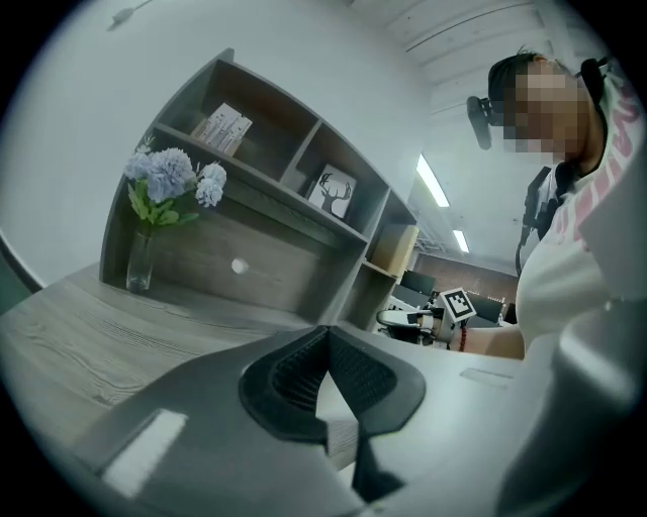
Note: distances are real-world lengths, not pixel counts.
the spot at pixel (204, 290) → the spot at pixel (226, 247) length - 145 mm
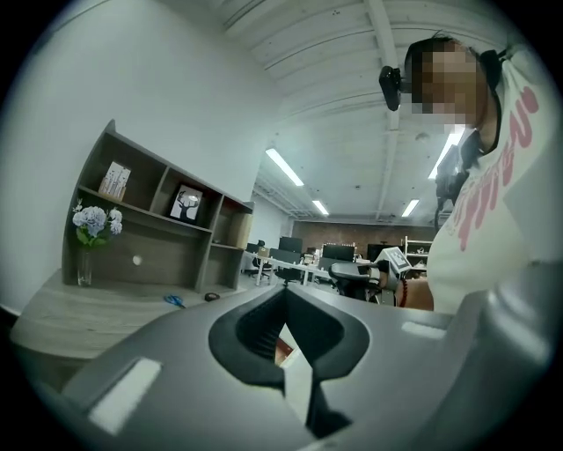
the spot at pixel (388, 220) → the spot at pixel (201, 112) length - 5431 mm
